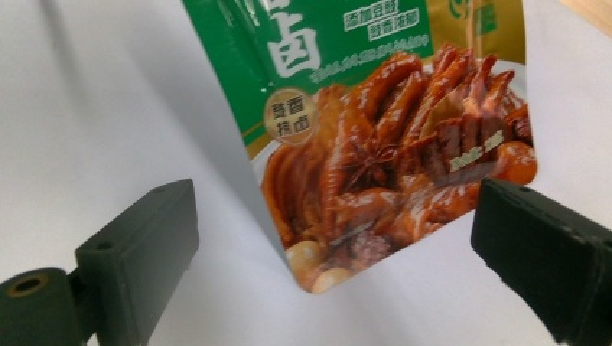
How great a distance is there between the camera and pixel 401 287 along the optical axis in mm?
163

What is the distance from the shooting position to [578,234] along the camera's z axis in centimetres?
6.3

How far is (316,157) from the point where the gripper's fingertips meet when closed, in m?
0.033

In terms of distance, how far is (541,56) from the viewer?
24.1 centimetres

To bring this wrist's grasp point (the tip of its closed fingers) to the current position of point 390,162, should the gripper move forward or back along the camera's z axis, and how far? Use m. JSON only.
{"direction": "forward", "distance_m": 0.040}

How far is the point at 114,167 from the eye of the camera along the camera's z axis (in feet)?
0.632

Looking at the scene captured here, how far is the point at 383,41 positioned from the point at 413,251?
0.361 feet

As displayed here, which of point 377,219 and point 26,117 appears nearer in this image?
point 377,219

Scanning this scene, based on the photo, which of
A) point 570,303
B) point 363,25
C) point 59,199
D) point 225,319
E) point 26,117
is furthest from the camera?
point 26,117

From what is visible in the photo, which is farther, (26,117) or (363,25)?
(26,117)

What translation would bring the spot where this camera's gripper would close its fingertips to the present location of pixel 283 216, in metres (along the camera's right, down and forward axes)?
(-0.019, 0.012, 0.035)

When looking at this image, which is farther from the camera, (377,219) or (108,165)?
(108,165)

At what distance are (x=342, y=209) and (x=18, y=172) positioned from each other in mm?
199

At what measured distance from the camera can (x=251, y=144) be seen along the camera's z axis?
132 mm

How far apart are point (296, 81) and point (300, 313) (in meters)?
0.112

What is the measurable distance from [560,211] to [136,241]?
93 millimetres

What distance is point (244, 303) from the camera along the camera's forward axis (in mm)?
159

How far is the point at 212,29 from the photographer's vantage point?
114mm

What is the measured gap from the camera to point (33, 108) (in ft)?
0.694

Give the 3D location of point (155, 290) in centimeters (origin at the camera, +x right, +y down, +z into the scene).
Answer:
(-3.4, 2.6, 7.0)

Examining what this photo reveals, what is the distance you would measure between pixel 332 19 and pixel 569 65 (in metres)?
0.223

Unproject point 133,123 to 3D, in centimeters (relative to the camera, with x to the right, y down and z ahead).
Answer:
(-11.4, -3.4, 20.7)

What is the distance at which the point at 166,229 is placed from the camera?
2.96 inches

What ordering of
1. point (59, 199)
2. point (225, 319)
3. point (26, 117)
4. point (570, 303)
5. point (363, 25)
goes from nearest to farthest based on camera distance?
point (570, 303) < point (363, 25) < point (225, 319) < point (59, 199) < point (26, 117)

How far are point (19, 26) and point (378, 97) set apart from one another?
29.1 cm

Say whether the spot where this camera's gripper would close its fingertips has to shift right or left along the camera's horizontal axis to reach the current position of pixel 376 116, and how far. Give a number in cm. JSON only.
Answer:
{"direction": "right", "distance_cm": 2.4}

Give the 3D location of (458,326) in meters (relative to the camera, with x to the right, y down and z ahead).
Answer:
(0.077, 0.076, 0.155)
